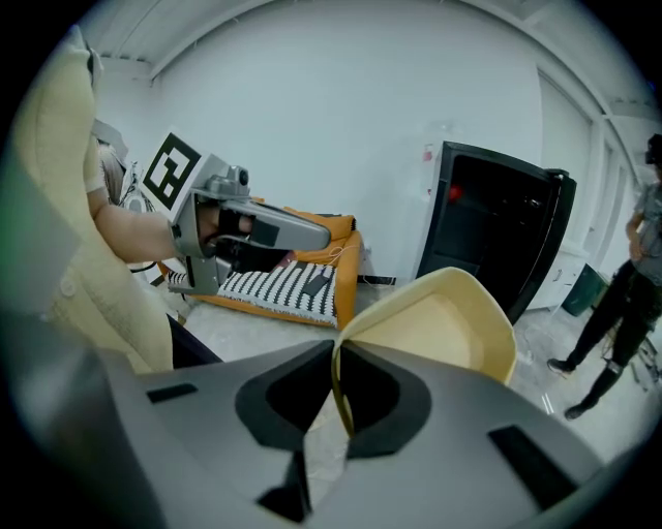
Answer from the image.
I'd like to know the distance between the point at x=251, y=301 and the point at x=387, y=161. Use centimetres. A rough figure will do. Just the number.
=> 122
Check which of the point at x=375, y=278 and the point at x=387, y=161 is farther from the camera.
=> point at x=375, y=278
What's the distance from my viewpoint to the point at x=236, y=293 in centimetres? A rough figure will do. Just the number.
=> 83
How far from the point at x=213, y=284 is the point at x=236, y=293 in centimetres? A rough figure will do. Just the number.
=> 84
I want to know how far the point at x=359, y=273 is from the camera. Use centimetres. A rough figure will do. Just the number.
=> 139
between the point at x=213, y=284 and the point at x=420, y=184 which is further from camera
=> point at x=420, y=184
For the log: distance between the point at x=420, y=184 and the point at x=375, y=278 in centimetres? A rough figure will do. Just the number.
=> 85
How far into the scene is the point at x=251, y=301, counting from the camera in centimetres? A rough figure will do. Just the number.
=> 82
